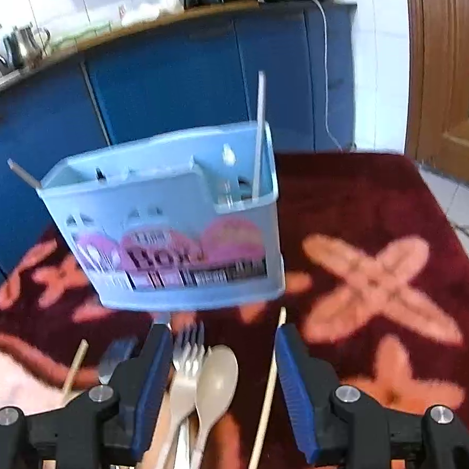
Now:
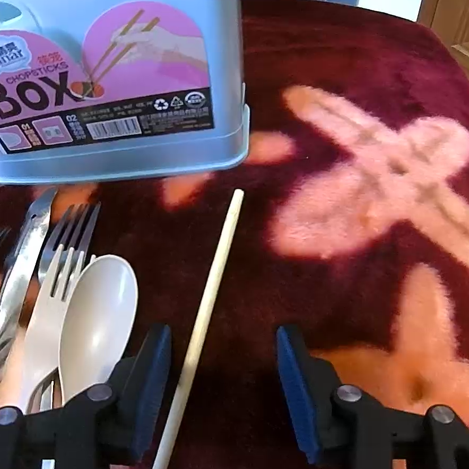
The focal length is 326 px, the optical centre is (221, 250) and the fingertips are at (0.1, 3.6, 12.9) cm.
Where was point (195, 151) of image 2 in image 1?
[256, 290]
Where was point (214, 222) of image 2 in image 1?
[271, 329]
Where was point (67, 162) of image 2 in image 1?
[176, 297]
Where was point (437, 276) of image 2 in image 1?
[398, 339]
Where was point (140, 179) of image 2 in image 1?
[224, 307]
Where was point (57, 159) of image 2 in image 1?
[169, 295]
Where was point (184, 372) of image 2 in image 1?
[264, 406]
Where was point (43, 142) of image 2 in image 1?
[163, 284]
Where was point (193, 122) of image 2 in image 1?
[256, 274]
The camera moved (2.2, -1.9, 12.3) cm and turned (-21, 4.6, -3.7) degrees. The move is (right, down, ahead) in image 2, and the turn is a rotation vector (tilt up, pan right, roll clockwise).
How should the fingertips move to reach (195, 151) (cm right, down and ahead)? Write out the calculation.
In image 1: (256, 290)
Lens distortion: small
Without the rotation = (256, 290) rotated by (21, -4.6, 3.7) degrees = (231, 170)
Disparity in x = 231 - 195 = 36 px
Pixels from centre = 231 - 221 = 10 px
Depth = (focal length · move right - pixels from centre · move ahead) / disparity = (326 · 2.2 - 10 · 12.3) / 36 = (717.2 - 123) / 36 = 594.2 / 36 = 16.5 cm
Right of the camera ≈ -1.4 cm
Down from the camera ≈ -5.2 cm
Offset = (right, down, depth) - fingertips = (-1.4, -5.2, 16.5) - (0.1, 3.6, 12.9) = (-1.5, -8.8, 3.6) cm
Would closing now pinch that exact spot? no
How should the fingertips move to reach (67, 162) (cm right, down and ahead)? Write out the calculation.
In image 1: (176, 297)
Lens distortion: too large to triangulate
Depth ≈ 15.9 cm
Right of the camera ≈ -8.4 cm
Down from the camera ≈ -4.8 cm
Offset = (right, down, depth) - fingertips = (-8.4, -4.8, 15.9) - (0.1, 3.6, 12.9) = (-8.5, -8.4, 3.0) cm
Would closing now pinch that exact spot? no
